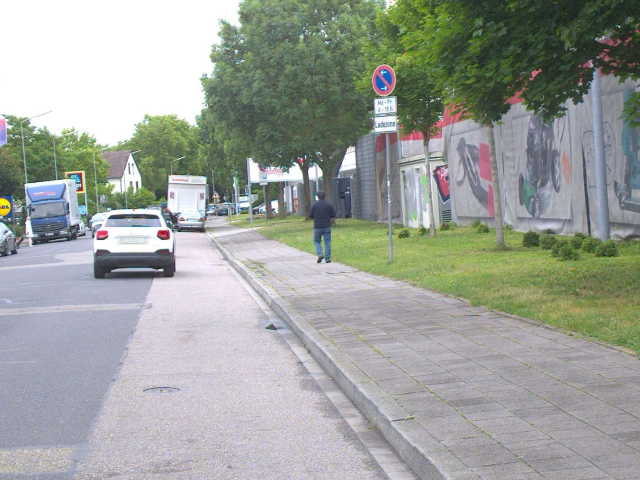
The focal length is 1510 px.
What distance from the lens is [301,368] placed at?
47.1 ft

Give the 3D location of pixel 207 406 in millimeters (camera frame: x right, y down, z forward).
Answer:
(-867, 1269, 11577)

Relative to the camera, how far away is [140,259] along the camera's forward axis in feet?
107

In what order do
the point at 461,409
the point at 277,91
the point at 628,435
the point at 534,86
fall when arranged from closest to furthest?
1. the point at 628,435
2. the point at 461,409
3. the point at 534,86
4. the point at 277,91

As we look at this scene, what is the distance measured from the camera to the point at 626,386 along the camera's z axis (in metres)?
10.3

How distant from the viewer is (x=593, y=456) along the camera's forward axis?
26.3 feet

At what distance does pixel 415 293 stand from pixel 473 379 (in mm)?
9624

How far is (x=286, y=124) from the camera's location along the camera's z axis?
2380 inches

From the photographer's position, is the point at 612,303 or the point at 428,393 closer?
the point at 428,393

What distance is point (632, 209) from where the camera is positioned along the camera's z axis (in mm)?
29773

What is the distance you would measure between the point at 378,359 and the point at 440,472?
17.1ft

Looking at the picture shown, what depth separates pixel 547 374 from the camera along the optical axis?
37.0 feet

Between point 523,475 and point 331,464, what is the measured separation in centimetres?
164

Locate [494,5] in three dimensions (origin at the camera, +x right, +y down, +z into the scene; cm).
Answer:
(213, -284, 1835)

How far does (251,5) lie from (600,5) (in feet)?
159

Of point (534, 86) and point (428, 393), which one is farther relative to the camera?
point (534, 86)

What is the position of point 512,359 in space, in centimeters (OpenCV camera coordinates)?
(157, 97, 1229)

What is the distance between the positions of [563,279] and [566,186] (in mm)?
15884

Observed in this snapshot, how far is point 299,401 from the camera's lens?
1176cm

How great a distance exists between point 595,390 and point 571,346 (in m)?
2.82

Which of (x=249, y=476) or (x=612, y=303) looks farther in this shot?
(x=612, y=303)

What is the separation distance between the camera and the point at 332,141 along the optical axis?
59821 mm

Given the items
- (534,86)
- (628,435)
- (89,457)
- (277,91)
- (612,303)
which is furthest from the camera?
(277,91)
